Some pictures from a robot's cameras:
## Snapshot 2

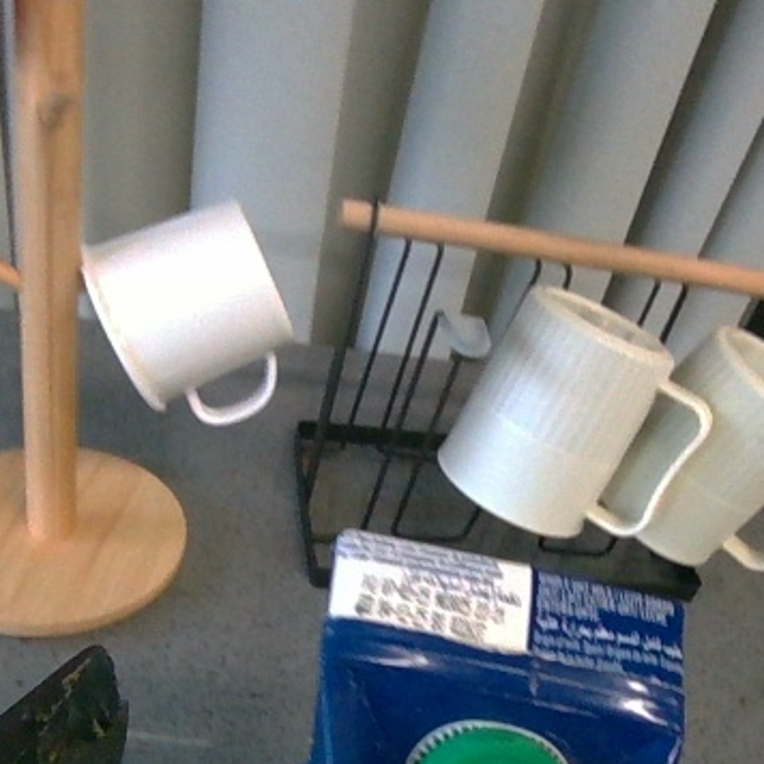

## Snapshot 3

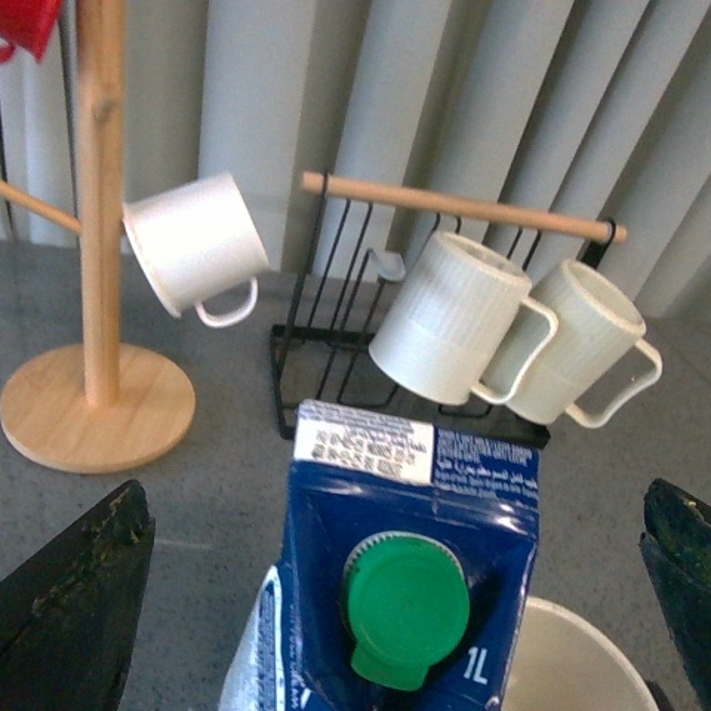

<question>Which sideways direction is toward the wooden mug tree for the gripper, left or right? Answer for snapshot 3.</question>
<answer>Left.</answer>
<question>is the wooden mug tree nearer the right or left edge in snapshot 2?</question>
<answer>Left.</answer>
